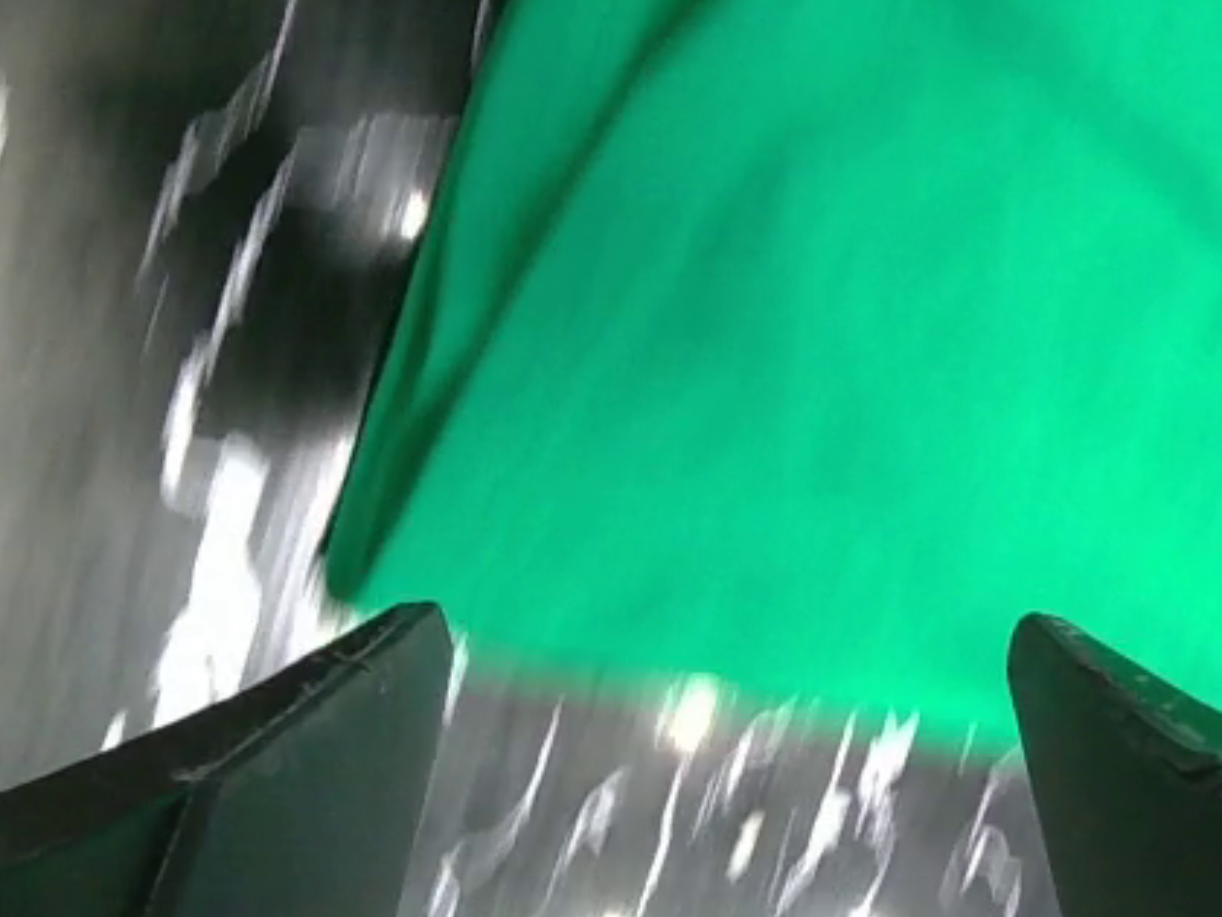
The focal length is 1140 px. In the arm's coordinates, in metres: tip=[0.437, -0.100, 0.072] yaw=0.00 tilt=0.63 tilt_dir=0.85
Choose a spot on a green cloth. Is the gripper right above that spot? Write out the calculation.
Green cloth: at (1098, 205)
Where the gripper would land: (585, 477)
Offset right in the picture ≈ 0.104 m
Offset up in the picture ≈ 0.041 m
Picture right, in the arm's axes = (cos(yaw), sin(yaw)) = (cos(0.00), sin(0.00)) = (1.000, 0.000)
Picture up, in the arm's axes = (-sin(yaw), cos(yaw)) = (0.000, 1.000)
Move = offset right × picture right + offset up × picture up = 0.104 × (1.000, 0.000) + 0.041 × (0.000, 1.000) = (0.104, 0.041) m
Goal = tip + move = (0.437, -0.100) + (0.104, 0.041) = (0.541, -0.059) m
Distance to move = √(0.104² + 0.041²) = 0.112 m
Lined up (within 0.02 m)? 0.112 ≥ 0.02, so no
